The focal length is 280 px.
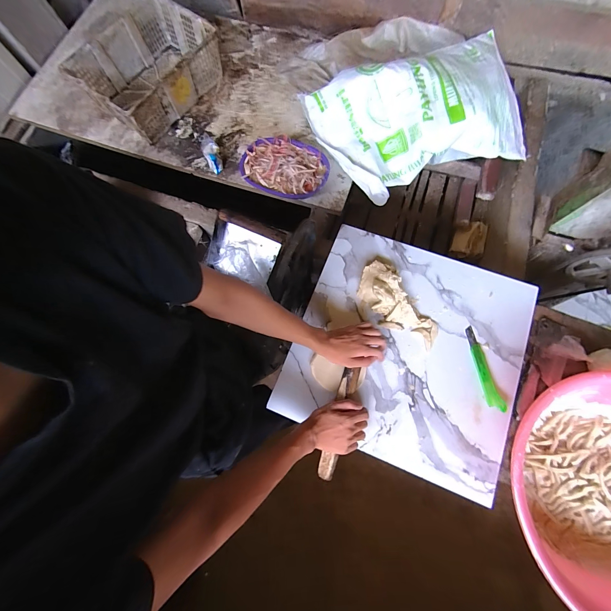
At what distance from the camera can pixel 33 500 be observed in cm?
18.0

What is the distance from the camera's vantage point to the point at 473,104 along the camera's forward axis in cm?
84.4

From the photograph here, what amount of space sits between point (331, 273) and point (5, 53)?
4.513 ft

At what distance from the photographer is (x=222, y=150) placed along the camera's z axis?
3.490 ft

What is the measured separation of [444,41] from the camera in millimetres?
1117

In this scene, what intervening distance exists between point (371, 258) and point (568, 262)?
25.04 inches

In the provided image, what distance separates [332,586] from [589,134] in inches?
97.30

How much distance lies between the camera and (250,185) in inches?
39.33

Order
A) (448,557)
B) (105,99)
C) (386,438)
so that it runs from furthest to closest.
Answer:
(448,557) → (105,99) → (386,438)

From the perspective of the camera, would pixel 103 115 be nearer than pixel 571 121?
Yes

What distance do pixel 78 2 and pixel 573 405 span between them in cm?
258.0

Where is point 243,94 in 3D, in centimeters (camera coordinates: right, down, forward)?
(-25.2, -85.2, 113.0)

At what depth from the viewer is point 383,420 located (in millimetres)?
608

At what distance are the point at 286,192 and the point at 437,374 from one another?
2.404 feet

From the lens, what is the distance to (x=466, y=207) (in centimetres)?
111.9

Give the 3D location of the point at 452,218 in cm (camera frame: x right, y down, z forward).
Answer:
(61.6, -36.4, 117.1)

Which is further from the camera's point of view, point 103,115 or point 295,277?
point 103,115

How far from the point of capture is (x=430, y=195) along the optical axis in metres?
1.190

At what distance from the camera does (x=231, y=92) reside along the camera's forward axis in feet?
3.711

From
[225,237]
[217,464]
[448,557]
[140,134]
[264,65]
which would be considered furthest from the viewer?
[448,557]

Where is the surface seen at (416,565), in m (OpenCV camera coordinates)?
(0.526, 1.232, 1.325)

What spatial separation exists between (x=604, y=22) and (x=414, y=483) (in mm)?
1984

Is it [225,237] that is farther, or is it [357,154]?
[357,154]
